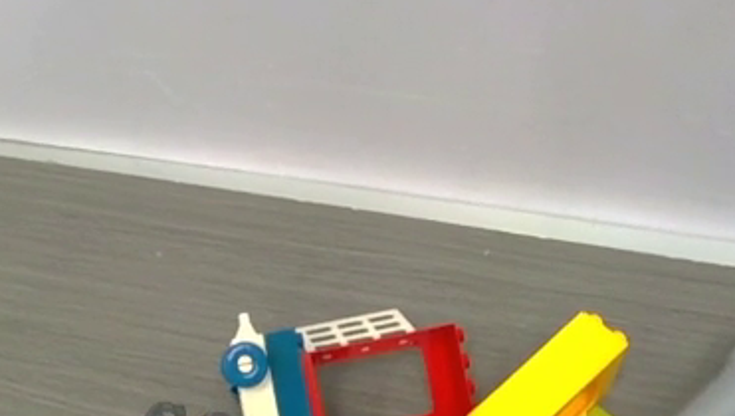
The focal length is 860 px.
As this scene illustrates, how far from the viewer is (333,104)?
0.629 metres

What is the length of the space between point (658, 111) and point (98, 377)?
40.4 cm

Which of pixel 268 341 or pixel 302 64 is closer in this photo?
pixel 268 341

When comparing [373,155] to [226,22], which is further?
[373,155]

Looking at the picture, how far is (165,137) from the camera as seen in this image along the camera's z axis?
0.705 metres

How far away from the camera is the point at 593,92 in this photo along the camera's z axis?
0.569m

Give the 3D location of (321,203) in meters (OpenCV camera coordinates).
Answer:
(-0.037, -0.003, 0.672)

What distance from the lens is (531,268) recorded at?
2.035ft

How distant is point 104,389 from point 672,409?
370 mm

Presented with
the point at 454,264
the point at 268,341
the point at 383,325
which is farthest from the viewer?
the point at 454,264

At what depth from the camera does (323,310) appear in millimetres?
610

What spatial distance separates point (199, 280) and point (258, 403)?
166mm

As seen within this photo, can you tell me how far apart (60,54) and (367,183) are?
0.853 feet

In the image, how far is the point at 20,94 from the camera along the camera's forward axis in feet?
2.333

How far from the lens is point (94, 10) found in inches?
24.31

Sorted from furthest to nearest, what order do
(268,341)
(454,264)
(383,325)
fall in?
(454,264) → (383,325) → (268,341)

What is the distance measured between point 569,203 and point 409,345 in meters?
0.172

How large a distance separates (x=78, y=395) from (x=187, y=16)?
27.7cm

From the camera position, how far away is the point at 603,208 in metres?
0.639

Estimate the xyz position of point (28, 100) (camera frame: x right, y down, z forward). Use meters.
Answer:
(-0.290, -0.094, 0.714)

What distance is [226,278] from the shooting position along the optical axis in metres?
0.634

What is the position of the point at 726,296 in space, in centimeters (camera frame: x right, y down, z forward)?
(22.6, 5.9, 59.6)

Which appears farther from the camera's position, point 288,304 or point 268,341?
point 288,304
